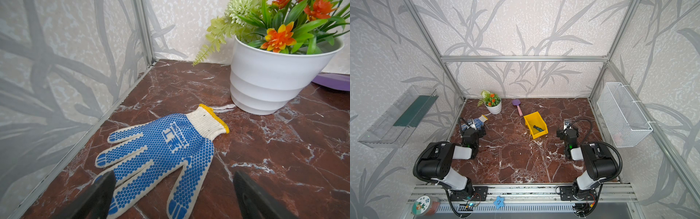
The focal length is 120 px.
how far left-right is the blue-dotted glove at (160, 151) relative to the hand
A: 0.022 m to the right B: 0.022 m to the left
B
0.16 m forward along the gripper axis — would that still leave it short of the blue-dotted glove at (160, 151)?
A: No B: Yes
A
